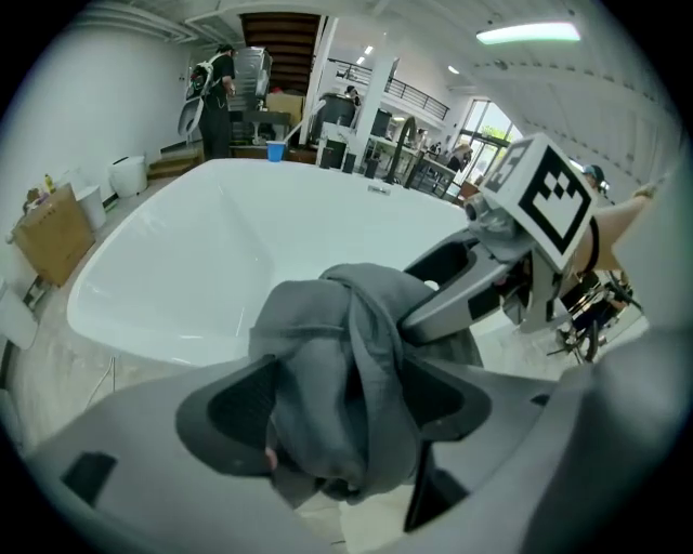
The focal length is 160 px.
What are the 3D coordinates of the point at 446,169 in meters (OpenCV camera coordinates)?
(1.858, -1.965, 2.356)

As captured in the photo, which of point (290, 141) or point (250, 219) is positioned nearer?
point (250, 219)

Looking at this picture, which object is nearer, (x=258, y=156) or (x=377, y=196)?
(x=377, y=196)

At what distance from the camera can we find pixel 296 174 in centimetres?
55.7

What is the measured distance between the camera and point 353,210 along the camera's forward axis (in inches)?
27.11

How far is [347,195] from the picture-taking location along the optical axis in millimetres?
643

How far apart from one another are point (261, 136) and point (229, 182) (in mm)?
2318

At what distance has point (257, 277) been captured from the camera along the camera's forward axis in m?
0.642

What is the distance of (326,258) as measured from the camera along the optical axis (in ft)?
2.633

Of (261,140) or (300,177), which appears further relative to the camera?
(261,140)

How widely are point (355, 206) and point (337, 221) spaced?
0.105 m

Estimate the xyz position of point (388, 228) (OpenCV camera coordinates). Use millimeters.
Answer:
(217, -240, 771)

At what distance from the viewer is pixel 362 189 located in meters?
0.641

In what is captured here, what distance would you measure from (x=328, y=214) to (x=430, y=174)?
3.001 meters

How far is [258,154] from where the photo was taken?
1832 millimetres

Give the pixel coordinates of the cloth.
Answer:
(337, 369)

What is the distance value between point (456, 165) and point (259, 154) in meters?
4.612

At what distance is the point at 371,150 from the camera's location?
2244mm
